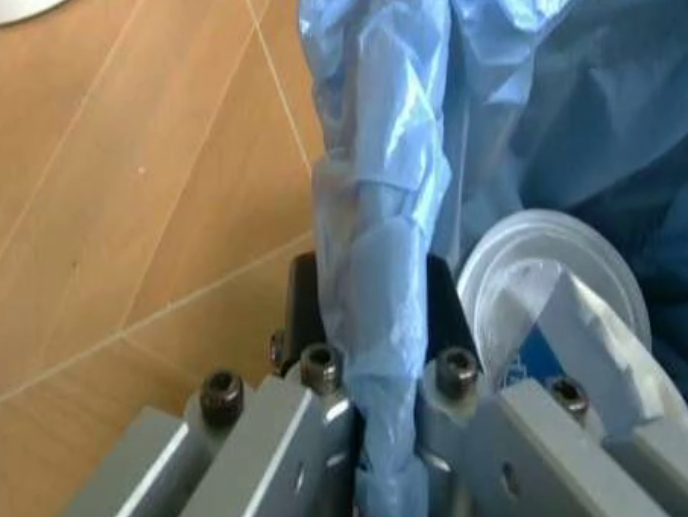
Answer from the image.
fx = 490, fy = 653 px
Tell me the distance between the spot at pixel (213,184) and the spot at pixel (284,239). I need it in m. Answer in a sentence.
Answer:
The vector from the spot at pixel (213,184) to the spot at pixel (284,239) has a length of 0.084 meters.
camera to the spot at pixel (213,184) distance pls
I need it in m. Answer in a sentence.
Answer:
The spot at pixel (213,184) lies at roughly 0.468 meters from the camera.
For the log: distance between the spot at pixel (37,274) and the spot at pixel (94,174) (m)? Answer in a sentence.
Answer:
The real-world distance between the spot at pixel (37,274) and the spot at pixel (94,174) is approximately 0.089 meters.
